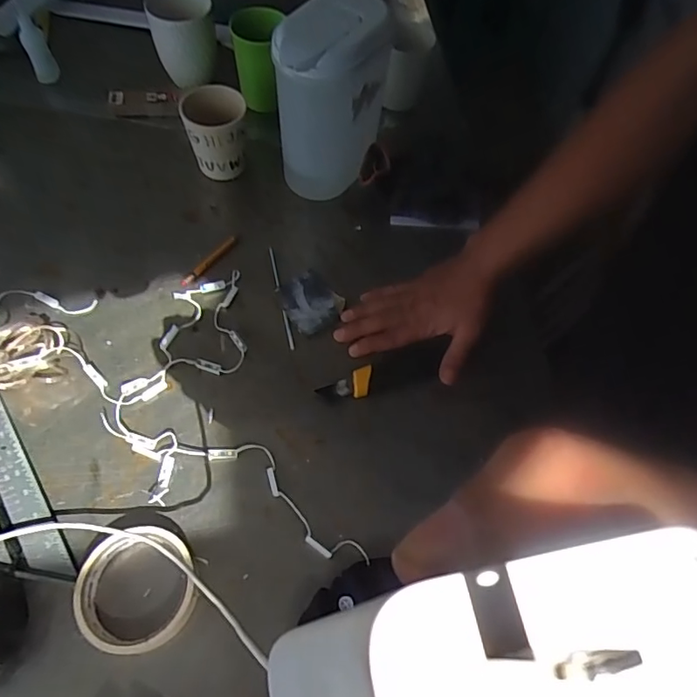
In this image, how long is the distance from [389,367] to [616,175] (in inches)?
10.51

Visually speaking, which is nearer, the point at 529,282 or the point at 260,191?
the point at 529,282

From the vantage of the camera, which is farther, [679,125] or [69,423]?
[69,423]

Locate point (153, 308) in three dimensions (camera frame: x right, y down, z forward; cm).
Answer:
(-21.2, -4.3, 57.3)

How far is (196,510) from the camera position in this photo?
47.0 cm

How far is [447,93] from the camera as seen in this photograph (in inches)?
29.96

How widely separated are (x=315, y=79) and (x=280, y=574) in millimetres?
458

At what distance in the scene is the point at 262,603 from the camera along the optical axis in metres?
0.438

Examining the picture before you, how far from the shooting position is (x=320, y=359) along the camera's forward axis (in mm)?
554

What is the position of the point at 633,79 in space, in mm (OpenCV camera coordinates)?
(197, -186, 364)

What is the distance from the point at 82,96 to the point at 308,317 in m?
0.511

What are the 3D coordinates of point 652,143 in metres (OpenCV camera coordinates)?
(0.230, -0.155, 0.399)

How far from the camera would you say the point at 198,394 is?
0.528 m

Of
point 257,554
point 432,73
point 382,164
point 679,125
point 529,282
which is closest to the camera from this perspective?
point 679,125

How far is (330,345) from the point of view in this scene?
561 mm

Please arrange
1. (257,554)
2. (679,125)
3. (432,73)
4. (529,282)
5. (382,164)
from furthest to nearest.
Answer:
(432,73)
(382,164)
(529,282)
(257,554)
(679,125)

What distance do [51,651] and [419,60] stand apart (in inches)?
29.78

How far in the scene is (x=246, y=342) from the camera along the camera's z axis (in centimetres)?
55.2

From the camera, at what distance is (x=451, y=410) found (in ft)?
1.748

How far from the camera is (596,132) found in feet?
1.298

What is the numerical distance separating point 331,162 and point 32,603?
1.727 feet

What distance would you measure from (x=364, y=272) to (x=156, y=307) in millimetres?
236

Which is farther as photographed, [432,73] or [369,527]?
[432,73]
